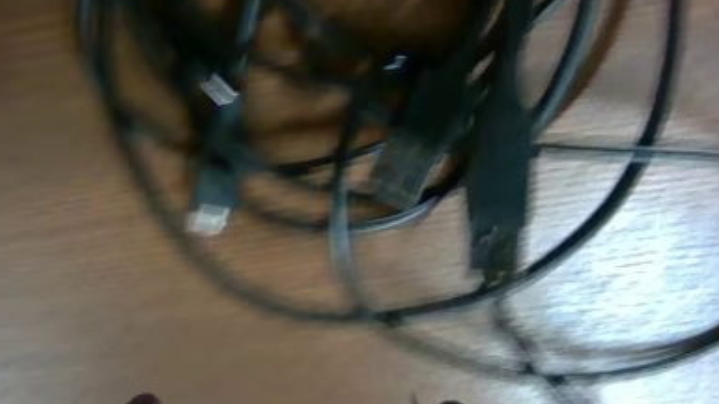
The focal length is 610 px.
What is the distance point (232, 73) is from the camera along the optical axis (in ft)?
0.501

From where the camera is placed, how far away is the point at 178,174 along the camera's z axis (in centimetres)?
16.0

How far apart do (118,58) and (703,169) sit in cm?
16.0

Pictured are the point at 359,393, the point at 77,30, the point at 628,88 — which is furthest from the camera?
the point at 359,393

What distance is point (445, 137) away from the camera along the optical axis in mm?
156

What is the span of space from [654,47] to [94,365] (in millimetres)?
180

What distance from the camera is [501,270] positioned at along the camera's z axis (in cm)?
17.8

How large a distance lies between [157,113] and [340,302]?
0.244 ft

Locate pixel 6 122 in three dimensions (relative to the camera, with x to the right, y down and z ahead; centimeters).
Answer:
(-9.3, -2.1, 15.1)

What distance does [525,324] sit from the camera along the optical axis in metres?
0.187

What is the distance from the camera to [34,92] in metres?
0.149

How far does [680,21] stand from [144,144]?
0.464 feet

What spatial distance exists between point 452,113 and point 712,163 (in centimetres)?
7.7

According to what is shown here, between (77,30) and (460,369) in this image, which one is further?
(460,369)

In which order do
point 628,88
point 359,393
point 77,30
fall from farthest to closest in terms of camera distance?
point 359,393 > point 628,88 > point 77,30

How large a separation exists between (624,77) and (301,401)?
0.429 ft

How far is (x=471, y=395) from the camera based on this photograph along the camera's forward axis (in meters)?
0.194

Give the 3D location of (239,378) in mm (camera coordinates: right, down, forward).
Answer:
(-37, 54, 183)

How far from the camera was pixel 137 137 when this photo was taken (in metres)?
0.156

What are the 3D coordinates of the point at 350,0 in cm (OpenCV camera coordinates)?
(-0.3, -5.0, 15.0)

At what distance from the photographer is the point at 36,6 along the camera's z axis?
0.467 feet

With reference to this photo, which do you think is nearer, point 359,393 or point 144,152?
point 144,152

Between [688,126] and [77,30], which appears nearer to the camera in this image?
[77,30]
